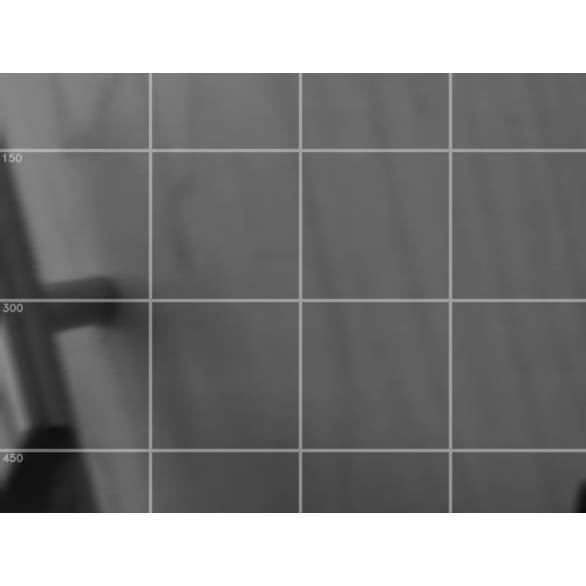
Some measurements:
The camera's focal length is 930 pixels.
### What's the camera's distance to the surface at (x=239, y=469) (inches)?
6.8 in.

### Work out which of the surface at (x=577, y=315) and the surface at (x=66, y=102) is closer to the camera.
The surface at (x=577, y=315).

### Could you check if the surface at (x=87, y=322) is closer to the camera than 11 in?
Yes.

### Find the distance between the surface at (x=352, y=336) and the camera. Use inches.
6.4 in.

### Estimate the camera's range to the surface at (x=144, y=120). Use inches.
6.9 in.

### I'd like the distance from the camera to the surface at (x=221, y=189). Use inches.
6.7 in.

